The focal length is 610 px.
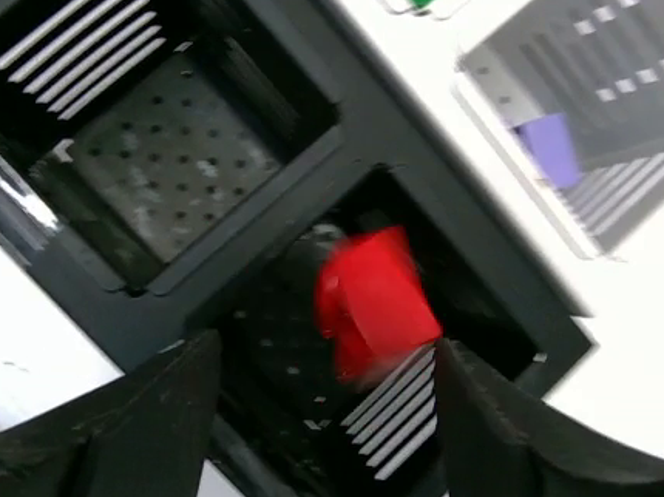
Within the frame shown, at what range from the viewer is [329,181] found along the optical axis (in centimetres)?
16.8

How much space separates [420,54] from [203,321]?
9.6cm

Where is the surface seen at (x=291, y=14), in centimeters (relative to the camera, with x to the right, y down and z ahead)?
(-1.1, -6.3, 16.8)

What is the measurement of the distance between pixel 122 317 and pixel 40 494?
9.7 cm

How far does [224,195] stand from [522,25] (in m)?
0.15

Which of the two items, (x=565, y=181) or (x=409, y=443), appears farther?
(x=565, y=181)

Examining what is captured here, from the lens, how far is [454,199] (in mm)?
174

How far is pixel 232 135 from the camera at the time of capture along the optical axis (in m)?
0.27

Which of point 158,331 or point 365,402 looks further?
point 365,402

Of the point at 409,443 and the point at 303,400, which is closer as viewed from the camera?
the point at 409,443

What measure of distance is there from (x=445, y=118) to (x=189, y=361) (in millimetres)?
99

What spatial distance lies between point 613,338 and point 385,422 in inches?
6.61

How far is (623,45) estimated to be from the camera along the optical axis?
221 millimetres

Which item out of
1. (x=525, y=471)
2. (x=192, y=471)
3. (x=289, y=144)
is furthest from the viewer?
(x=289, y=144)

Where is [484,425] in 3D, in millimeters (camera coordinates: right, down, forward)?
(24, 28, 92)

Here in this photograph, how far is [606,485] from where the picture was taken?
0.161ft

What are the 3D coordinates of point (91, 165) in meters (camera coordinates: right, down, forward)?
(-0.102, -0.035, 0.261)

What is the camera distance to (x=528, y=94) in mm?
292

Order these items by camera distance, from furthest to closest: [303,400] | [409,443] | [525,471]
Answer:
1. [303,400]
2. [409,443]
3. [525,471]

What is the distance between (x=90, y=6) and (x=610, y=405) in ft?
1.00

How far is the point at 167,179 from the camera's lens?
26.7cm

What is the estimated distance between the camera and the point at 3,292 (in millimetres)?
278

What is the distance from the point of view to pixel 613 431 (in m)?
0.32
